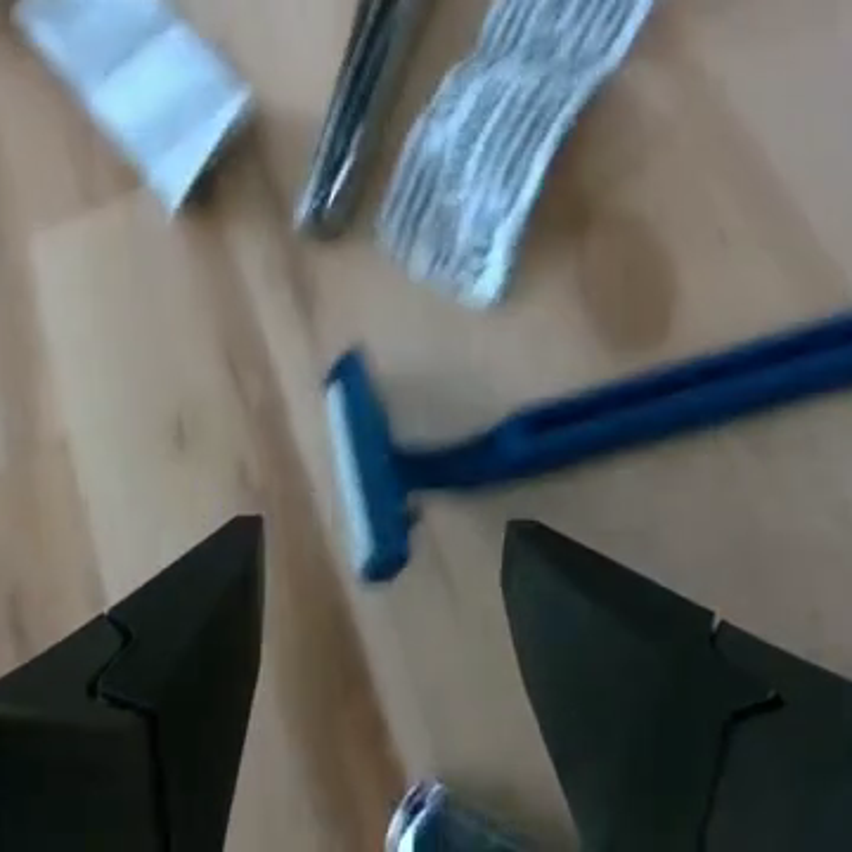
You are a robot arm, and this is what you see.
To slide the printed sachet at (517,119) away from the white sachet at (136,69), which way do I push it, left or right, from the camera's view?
right

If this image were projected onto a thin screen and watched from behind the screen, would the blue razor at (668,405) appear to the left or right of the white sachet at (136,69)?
left

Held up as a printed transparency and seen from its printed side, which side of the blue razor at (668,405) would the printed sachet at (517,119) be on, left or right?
left

